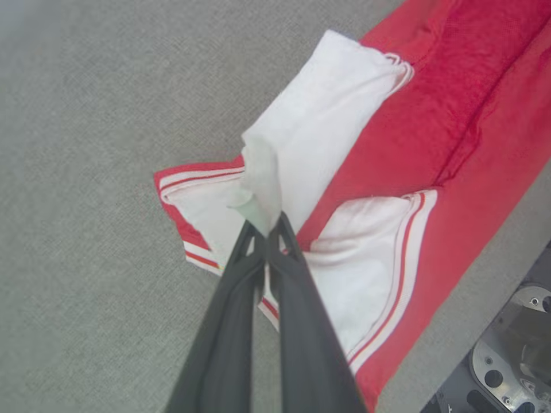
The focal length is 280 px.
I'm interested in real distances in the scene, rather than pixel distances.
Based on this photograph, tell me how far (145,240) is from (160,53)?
0.158 m

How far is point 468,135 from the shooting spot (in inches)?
8.76

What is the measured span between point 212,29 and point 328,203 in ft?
0.587

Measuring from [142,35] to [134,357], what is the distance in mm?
265

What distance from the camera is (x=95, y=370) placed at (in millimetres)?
210

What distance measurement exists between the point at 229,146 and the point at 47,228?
0.159 m

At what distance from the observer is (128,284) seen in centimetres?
21.5

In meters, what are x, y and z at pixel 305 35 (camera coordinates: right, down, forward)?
(0.025, -0.145, 0.231)

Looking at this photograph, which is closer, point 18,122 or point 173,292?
point 173,292

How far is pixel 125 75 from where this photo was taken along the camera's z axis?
23.6 centimetres

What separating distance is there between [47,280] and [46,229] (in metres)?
0.040

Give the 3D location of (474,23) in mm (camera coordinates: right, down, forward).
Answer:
(175, -161, 230)

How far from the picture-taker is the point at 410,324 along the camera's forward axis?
0.211m

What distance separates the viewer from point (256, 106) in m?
0.226

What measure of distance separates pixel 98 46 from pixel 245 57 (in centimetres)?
13.5

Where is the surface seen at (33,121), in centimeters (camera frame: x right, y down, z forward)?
(-21.0, -7.4, 23.7)

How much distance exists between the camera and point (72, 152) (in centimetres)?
23.0

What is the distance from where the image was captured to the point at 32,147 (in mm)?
234

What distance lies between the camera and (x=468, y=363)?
0.441 meters

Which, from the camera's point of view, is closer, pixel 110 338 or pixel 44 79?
pixel 110 338

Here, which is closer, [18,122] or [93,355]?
[93,355]
